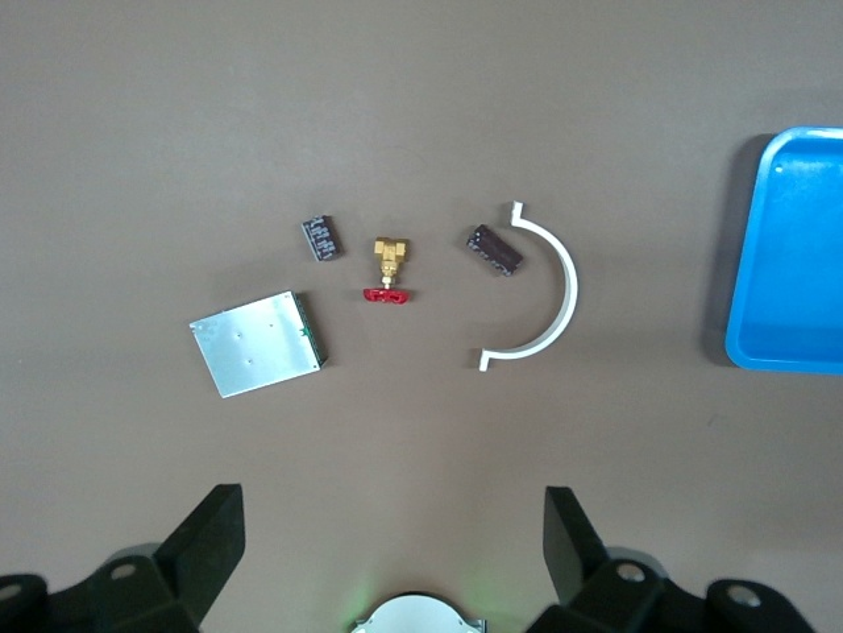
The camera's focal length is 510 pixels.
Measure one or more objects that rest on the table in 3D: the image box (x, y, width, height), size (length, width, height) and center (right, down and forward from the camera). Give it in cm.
- black integrated circuit chip: [302, 215, 39, 46]; [4.8, 3.1, 2.7]; [-11.1, -9.0, 58.8] cm
- brass valve with red handle: [364, 237, 46, 68]; [6.9, 4.8, 3.9]; [-3.9, -5.4, 58.6] cm

